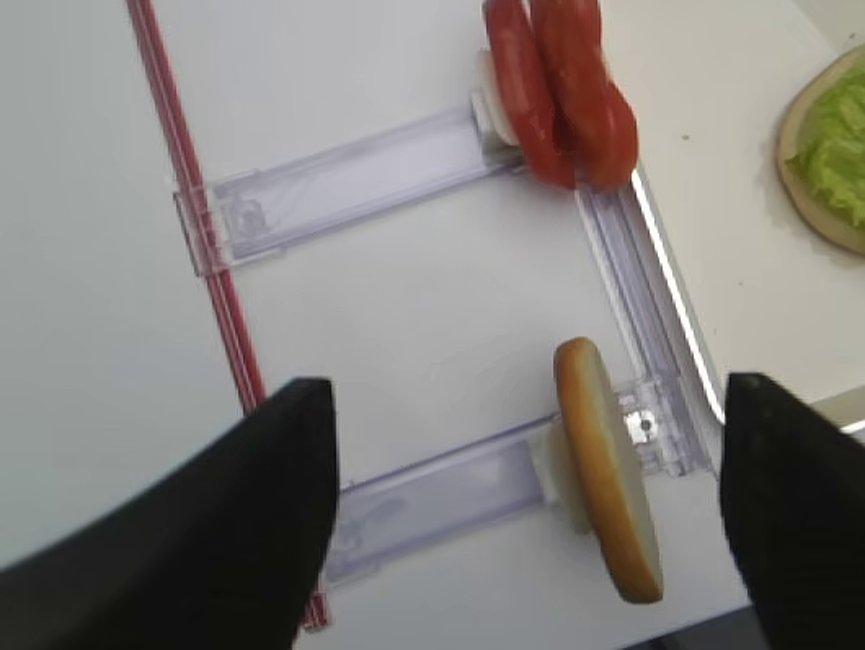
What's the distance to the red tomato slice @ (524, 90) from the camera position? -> 0.293 metres
